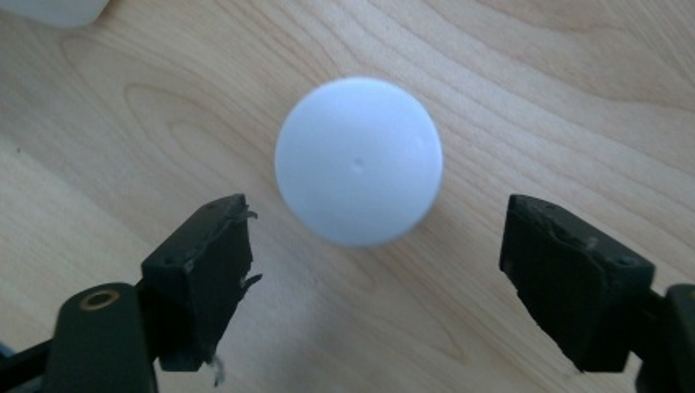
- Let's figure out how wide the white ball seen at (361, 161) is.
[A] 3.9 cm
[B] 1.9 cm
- [A]
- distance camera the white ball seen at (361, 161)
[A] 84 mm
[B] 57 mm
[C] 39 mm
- [A]
